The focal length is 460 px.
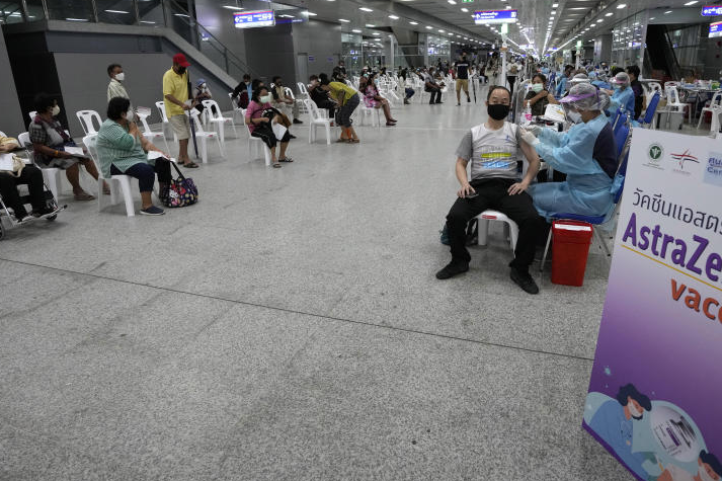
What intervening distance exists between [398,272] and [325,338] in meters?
1.00

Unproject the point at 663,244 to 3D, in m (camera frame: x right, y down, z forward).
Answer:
(0.98, 0.01, 1.47)

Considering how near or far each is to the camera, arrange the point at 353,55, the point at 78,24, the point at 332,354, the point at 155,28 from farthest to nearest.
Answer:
the point at 353,55 > the point at 155,28 > the point at 78,24 > the point at 332,354

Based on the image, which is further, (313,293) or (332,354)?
(313,293)

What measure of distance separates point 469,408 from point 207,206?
4.21 meters

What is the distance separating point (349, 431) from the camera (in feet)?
6.81

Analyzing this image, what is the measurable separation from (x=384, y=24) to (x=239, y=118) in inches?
606

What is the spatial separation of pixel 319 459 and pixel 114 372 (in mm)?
1312

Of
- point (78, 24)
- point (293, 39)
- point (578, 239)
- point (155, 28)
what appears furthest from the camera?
point (293, 39)

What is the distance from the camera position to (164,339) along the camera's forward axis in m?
2.81

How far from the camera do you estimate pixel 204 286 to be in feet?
11.4

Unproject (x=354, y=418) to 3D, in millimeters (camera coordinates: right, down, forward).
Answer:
(-26, 809, 2149)

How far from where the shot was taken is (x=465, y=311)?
299 centimetres

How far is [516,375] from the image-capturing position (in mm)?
2387

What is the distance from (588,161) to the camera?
316cm

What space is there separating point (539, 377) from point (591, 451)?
472 mm

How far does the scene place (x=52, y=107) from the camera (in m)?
5.29

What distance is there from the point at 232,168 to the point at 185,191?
6.70 feet

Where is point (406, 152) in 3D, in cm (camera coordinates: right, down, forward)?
(82, -160, 815)

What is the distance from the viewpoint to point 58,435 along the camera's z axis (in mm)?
2124

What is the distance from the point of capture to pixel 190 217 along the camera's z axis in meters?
5.08

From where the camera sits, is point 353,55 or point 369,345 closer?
point 369,345

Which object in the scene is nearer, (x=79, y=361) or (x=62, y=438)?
(x=62, y=438)
